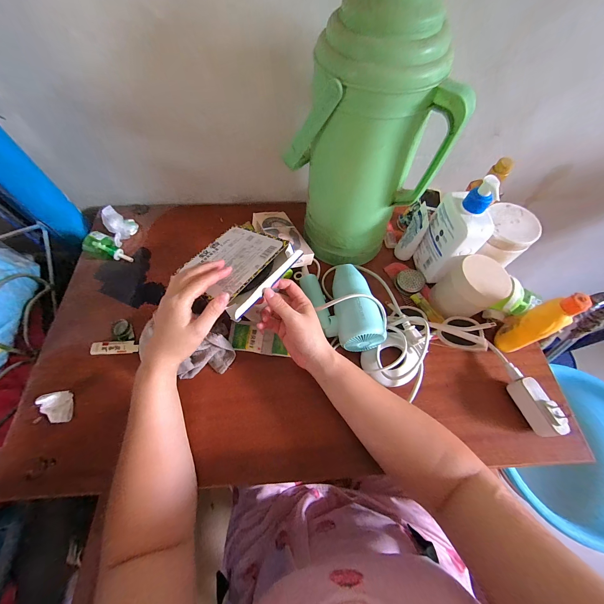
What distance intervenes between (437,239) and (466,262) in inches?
2.38

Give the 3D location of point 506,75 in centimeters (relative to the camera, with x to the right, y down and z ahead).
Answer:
(30.3, -33.5, 39.2)

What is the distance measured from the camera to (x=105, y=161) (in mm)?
479

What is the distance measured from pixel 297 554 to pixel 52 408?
15.58 inches

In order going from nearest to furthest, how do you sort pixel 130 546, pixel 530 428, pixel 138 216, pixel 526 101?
pixel 130 546 < pixel 530 428 < pixel 526 101 < pixel 138 216

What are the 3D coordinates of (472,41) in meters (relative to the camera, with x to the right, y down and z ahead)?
(0.236, -0.360, 0.367)

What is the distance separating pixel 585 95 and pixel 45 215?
2.876 ft

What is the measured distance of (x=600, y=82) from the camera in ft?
1.215

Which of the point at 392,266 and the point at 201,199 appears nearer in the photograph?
the point at 392,266

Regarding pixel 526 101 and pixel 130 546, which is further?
pixel 526 101

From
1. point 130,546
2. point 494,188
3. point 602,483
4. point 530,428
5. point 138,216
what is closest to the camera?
point 130,546

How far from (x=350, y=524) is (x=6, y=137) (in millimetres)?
782

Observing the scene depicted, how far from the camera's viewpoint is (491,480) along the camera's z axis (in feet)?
0.912

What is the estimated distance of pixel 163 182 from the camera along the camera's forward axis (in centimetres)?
53.1

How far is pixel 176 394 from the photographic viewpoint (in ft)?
1.116

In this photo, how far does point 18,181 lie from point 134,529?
0.519 m

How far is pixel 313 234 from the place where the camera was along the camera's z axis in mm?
477

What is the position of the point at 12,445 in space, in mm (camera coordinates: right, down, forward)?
(-384, 189, 350)

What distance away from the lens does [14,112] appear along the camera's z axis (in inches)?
16.09

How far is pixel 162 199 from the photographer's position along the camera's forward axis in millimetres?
565

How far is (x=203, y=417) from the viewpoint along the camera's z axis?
15.24 inches

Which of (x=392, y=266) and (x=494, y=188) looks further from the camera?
(x=392, y=266)

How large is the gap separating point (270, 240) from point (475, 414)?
1.318 ft
